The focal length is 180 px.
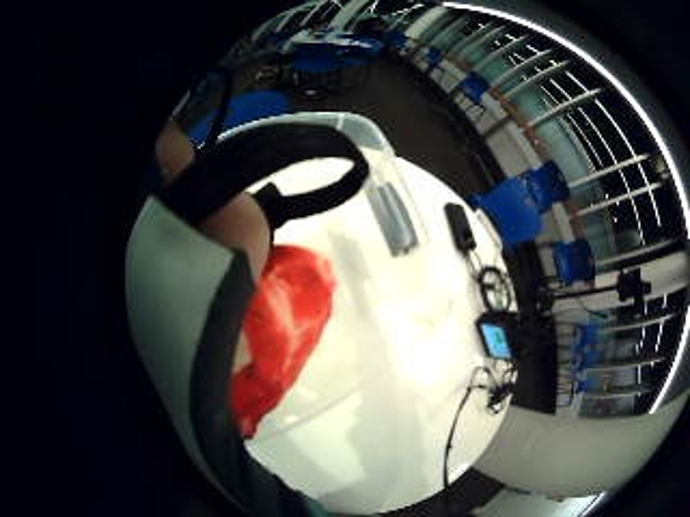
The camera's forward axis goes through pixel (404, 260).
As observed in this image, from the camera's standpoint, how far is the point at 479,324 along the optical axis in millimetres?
432

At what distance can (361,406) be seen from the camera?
234 mm

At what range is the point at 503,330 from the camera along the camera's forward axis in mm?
375
